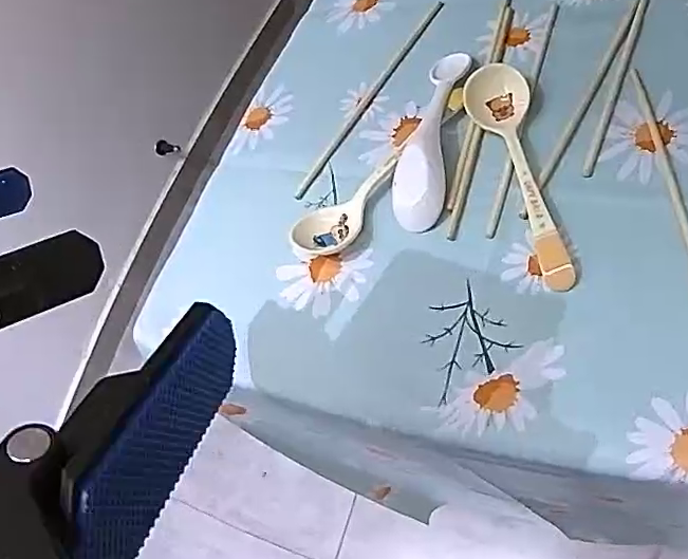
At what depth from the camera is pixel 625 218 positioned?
327 mm

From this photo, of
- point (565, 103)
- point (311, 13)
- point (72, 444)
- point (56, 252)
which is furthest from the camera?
point (311, 13)

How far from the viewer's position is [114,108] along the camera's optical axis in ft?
5.330

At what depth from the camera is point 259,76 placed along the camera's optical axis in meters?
1.999

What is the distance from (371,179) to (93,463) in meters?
0.343

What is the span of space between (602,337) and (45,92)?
1489 millimetres

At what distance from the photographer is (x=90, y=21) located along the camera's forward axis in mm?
1479

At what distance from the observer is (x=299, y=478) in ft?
4.345

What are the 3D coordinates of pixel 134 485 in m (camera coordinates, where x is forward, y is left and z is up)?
(0.085, 0.030, -0.029)

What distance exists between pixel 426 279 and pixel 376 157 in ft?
0.334

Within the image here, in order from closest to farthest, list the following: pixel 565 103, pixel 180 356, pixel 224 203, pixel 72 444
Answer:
1. pixel 72 444
2. pixel 180 356
3. pixel 565 103
4. pixel 224 203

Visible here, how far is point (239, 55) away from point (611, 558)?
173.1cm

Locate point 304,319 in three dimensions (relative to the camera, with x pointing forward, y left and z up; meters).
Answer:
(0.388, 0.024, -0.024)

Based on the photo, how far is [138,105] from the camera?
5.541 ft

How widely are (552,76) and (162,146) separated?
5.141ft

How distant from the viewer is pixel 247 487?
1.365 m

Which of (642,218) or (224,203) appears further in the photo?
(224,203)

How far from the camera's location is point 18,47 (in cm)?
133.0

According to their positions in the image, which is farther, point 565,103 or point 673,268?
point 565,103

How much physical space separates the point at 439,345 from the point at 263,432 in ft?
0.719

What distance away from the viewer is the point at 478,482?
40.1 centimetres

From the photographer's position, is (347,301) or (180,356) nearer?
(180,356)

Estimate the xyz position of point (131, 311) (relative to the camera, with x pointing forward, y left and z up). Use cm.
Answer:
(177.4, 60.1, -11.0)
